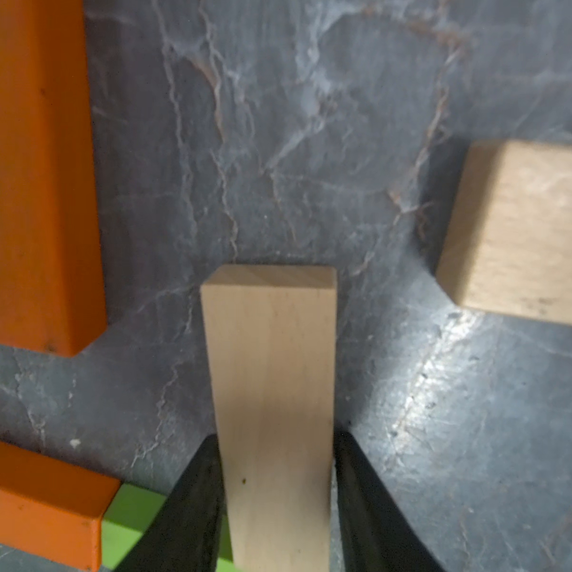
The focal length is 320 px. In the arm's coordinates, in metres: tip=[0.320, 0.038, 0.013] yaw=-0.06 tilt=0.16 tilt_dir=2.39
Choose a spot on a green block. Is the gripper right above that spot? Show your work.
Green block: pixel (128, 517)
Where the gripper would land: (283, 459)
Offset right in the picture ≈ -0.052 m
Offset up in the picture ≈ -0.029 m
Picture right, in the arm's axes = (cos(yaw), sin(yaw)) = (cos(-0.06), sin(-0.06)) = (0.998, -0.060)
Picture up, in the arm's axes = (-sin(yaw), cos(yaw)) = (0.060, 0.998)
Move = offset right × picture right + offset up × picture up = -0.052 × (0.998, -0.060) + (-0.029) × (0.060, 0.998) = (-0.054, -0.026) m
New position = tip + move = (0.320, 0.038) + (-0.054, -0.026) = (0.266, 0.012) m
Distance to move = √((-0.054)² + (-0.026)²) = 0.060 m
Lined up (within 0.02 m)? 0.060 ≥ 0.02, so no
